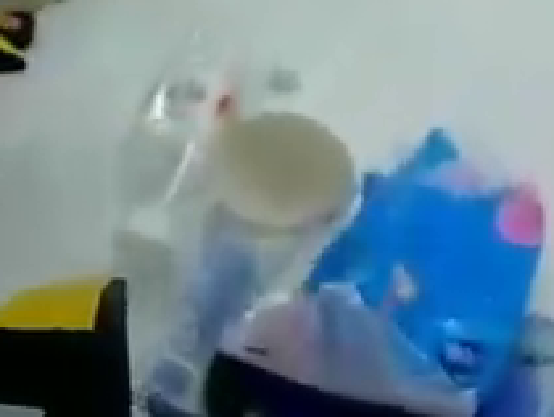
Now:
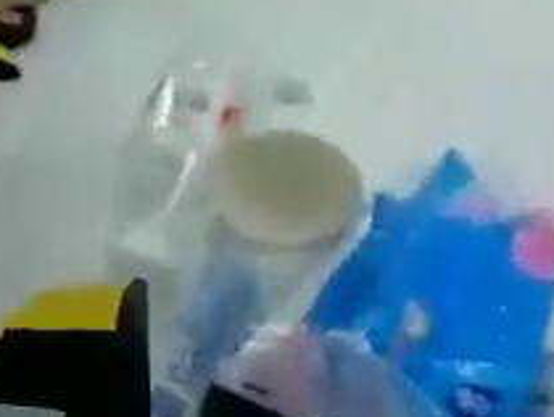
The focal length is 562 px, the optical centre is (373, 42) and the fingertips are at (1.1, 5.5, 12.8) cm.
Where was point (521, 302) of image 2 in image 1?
[504, 267]
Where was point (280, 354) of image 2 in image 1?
[280, 320]
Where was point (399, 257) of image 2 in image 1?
[387, 227]
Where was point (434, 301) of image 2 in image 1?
[422, 267]
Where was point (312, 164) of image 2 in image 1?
[305, 147]
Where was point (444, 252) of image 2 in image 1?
[431, 223]
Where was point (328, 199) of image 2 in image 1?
[321, 181]
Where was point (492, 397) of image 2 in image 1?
[478, 350]
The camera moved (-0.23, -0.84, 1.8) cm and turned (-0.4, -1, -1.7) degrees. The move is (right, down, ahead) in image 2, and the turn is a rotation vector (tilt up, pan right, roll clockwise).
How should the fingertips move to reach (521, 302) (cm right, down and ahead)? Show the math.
Same point in image 1: (504, 267)
Lens distortion: too large to triangulate
Estimated depth ≈ 20.0 cm
Right of the camera ≈ 5.8 cm
Down from the camera ≈ 10.3 cm
From the fingertips = (right, down, depth) - fingertips = (5.8, 10.3, 20.0) - (1.1, 5.5, 12.8) = (4.7, 4.8, 7.2) cm
Would closing now pinch that exact spot? no
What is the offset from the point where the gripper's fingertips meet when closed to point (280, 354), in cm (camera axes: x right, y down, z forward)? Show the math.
Same point in image 1: (280, 320)
Lens distortion: too large to triangulate
Estimated depth ≈ 15.8 cm
Right of the camera ≈ -3.0 cm
Down from the camera ≈ 10.0 cm
From the fingertips = (right, down, depth) - fingertips = (-3.0, 10.0, 15.8) - (1.1, 5.5, 12.8) = (-4.1, 4.5, 3.0) cm
Would closing now pinch that exact spot? no
